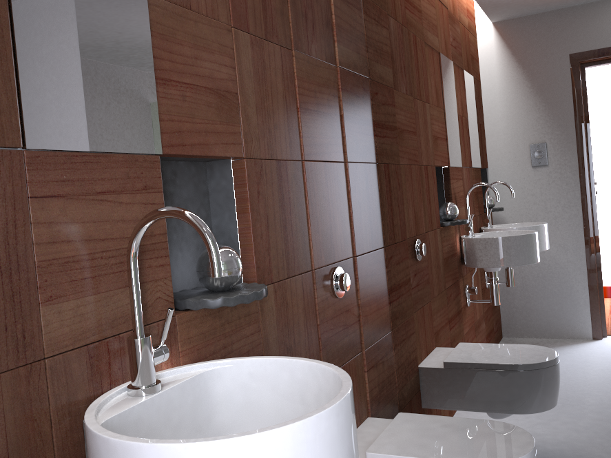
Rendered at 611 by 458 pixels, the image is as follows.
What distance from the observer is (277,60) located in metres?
1.66

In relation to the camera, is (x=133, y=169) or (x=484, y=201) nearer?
(x=133, y=169)

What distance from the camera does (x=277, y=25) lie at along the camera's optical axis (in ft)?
5.47

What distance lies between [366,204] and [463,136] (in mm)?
416

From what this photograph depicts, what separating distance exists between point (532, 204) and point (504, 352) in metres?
0.52

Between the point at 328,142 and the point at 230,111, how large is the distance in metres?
0.55

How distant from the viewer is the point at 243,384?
3.82 feet

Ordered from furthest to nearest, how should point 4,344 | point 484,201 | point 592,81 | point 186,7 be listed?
point 484,201 → point 592,81 → point 186,7 → point 4,344

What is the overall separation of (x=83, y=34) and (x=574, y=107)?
158cm

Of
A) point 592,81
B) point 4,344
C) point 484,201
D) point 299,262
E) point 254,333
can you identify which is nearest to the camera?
point 4,344

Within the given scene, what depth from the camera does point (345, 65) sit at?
6.80ft

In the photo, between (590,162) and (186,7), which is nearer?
(186,7)

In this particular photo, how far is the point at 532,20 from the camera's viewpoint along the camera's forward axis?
79.7 inches

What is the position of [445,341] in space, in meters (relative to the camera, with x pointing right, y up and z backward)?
(0.51, -0.41, -2.24)

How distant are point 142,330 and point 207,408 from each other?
215 mm

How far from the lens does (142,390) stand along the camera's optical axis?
3.33 ft

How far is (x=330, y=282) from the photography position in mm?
1870

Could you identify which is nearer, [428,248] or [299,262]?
[299,262]

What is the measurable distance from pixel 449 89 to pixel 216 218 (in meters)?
1.08

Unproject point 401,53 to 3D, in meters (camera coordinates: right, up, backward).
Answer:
(0.35, 0.64, -2.22)

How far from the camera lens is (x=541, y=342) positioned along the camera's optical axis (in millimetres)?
2098

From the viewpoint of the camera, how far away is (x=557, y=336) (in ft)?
6.81

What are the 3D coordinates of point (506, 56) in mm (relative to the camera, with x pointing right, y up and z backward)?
(680, 585, -2068)
